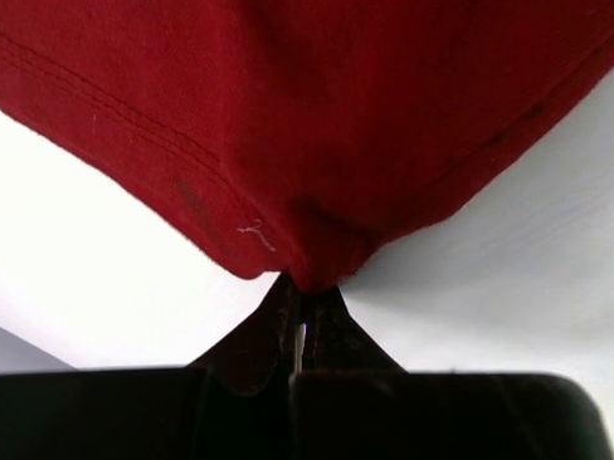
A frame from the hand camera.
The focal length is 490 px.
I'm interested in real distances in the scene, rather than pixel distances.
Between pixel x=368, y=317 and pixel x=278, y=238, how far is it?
My estimate is 45 mm.

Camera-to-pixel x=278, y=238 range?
Around 127 mm.

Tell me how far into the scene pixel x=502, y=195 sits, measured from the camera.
It's roughly 98 mm from the lens.

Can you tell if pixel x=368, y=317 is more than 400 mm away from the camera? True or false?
False

